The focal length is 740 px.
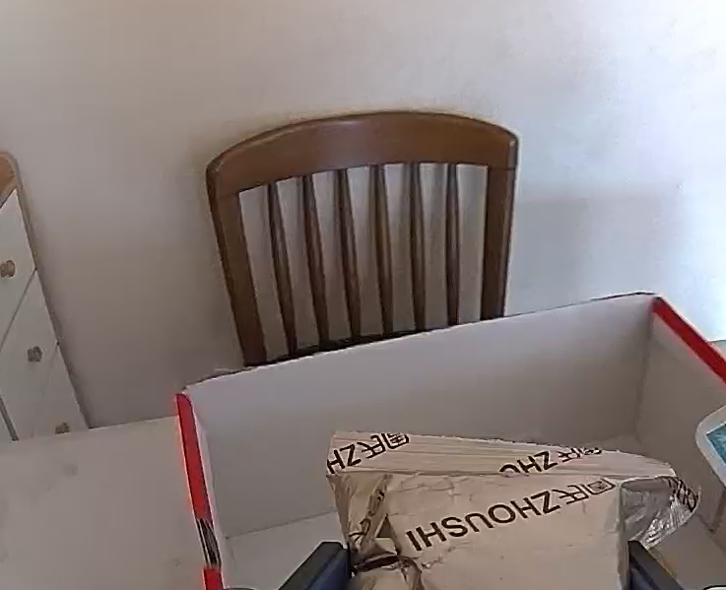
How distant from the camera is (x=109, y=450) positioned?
49.0 cm

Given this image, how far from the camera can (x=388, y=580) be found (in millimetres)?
126

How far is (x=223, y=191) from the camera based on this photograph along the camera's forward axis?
3.324 feet

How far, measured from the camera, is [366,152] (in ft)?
3.504

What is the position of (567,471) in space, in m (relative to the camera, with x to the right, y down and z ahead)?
(0.041, 0.036, 0.143)

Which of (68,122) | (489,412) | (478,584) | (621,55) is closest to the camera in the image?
(478,584)

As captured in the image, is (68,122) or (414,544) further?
(68,122)

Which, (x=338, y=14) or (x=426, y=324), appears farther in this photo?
(x=426, y=324)

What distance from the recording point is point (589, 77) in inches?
43.30

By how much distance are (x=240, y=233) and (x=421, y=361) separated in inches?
27.82

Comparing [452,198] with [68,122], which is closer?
[68,122]

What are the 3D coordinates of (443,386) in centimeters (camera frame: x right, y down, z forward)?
(4.4, 5.0, 40.3)

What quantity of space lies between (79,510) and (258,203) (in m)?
0.689

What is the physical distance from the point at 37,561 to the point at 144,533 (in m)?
0.073

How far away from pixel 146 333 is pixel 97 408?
0.177 metres

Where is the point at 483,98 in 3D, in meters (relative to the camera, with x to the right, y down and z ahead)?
(0.176, -0.304, 1.093)

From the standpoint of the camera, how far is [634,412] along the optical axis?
45.2 centimetres

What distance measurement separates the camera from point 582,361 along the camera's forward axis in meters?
0.420

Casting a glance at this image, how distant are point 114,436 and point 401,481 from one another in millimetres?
407

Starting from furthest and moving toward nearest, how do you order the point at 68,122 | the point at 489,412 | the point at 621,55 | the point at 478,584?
1. the point at 621,55
2. the point at 68,122
3. the point at 489,412
4. the point at 478,584

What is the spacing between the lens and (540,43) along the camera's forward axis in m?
1.062

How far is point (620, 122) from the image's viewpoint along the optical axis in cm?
114.4

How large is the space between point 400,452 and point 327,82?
95.2cm
